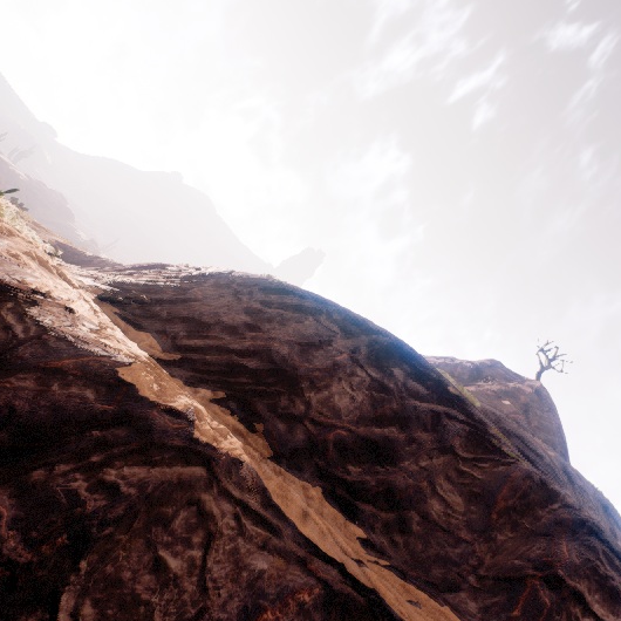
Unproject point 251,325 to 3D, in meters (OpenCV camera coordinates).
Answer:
(-0.85, 0.24, 5.45)

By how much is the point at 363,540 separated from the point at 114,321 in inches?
138

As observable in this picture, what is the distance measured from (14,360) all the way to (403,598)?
2730 mm

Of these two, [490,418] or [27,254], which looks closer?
[27,254]

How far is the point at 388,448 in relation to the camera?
414cm

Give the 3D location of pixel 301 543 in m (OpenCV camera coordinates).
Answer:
(-0.05, 1.23, 1.91)

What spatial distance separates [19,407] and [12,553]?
647 mm

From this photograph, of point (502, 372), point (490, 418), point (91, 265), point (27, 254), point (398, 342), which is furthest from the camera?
point (502, 372)

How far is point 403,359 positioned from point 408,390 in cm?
83

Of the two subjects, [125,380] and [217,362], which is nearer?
[125,380]

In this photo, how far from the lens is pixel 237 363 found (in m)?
4.50

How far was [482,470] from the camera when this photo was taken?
423 centimetres

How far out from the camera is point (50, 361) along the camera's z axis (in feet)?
6.69

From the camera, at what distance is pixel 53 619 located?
1.28 m

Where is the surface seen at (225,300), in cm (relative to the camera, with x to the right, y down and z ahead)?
(-131, -13, 587)

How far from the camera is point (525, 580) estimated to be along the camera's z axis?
2.90m

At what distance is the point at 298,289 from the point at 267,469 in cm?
476

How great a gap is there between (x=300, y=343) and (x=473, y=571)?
3262mm

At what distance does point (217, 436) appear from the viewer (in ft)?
7.29

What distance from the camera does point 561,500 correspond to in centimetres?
391

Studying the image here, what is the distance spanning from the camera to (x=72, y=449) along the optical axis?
1701 millimetres

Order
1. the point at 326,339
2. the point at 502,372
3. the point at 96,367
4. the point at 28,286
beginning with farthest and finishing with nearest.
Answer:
the point at 502,372, the point at 326,339, the point at 28,286, the point at 96,367

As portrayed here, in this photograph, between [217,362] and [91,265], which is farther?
[91,265]
